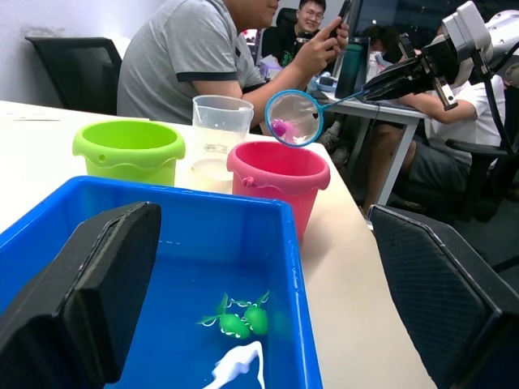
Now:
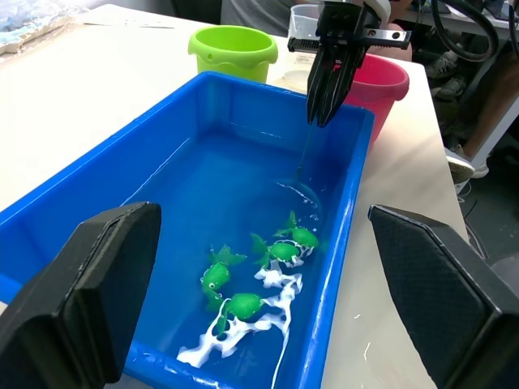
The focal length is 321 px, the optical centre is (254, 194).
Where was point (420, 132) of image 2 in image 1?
[341, 212]
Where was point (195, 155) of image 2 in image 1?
hidden
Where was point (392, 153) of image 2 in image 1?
[323, 241]
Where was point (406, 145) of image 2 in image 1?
[335, 228]
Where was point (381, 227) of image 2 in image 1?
on the gripper
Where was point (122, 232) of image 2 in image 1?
on the gripper
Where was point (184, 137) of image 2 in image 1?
hidden
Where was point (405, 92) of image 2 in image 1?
[328, 180]
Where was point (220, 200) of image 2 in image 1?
[130, 358]
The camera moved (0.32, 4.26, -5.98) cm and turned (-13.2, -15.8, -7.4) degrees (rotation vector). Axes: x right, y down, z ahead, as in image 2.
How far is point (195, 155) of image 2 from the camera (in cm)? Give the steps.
In image 1: hidden, so can't triangulate
Depth by eye ≈ 35.7 cm
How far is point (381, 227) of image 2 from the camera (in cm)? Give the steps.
In image 1: it moves with the camera, so can't triangulate
Depth by eye ≈ 9.6 cm
